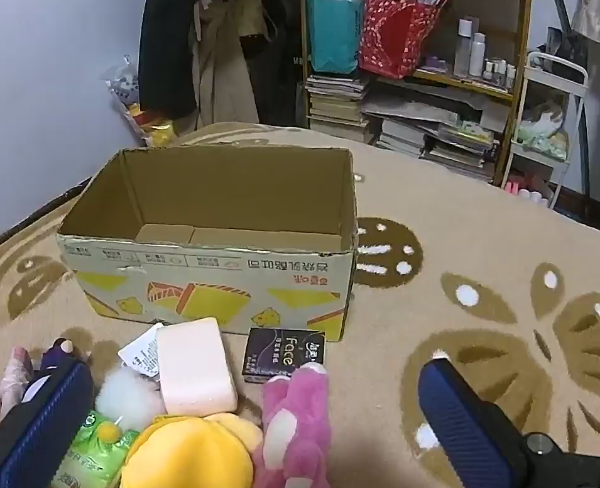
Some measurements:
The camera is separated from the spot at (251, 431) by 24.7 cm.
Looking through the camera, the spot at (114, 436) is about 21.9 cm away.
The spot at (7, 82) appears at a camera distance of 85.6 cm.
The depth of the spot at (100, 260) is 28.5 cm.
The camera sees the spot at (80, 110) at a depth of 112.5 cm.
